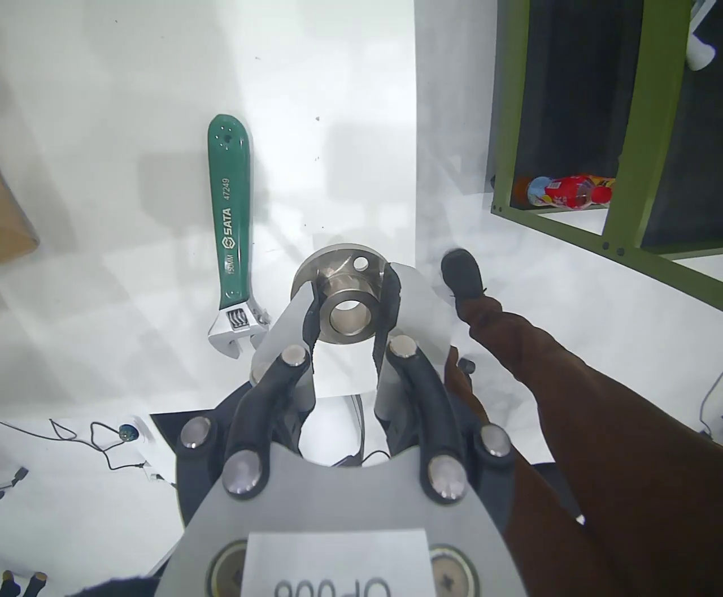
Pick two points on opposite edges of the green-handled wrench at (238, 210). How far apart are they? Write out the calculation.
Actual size ≈ 15.9 cm
Edge pixels: (238, 120), (238, 356)
Size in pixels = 356 − 120 = 236 px
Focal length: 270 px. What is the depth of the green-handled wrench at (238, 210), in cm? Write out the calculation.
Depth = focal length × actual size / size in pixels = 270 × 15.9 / 236 = 18.2 cm
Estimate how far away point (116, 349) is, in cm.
20.5
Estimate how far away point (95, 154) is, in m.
0.145
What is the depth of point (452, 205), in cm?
77.7
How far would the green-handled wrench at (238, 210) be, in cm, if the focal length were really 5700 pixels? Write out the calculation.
Depth = focal length × actual size / size in pixels = 5700 × 15.9 / 236 = 384.0 cm
